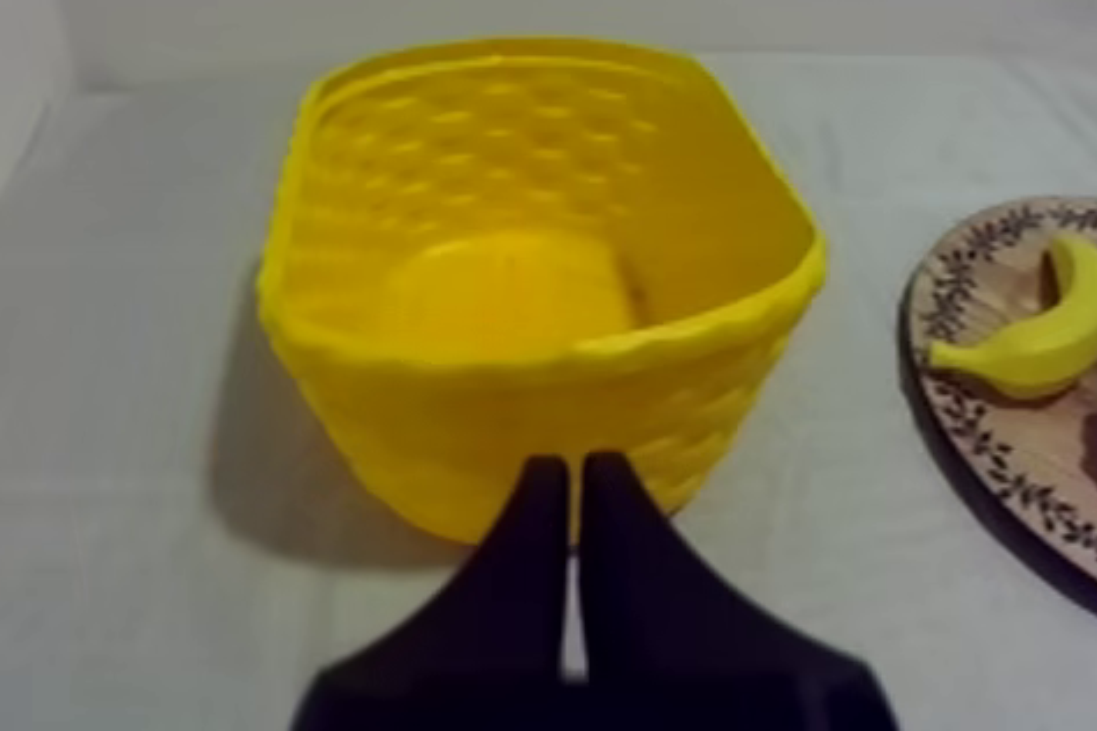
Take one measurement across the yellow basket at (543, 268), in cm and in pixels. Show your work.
True size ≈ 18.3 cm
Edges: (266, 324), (818, 233)
Apparent size = sqrt((818 - 266)^2 + (324 - 233)^2) = 559 px
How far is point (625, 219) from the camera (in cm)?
47.1
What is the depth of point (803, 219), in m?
0.305
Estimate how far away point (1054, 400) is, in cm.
38.0
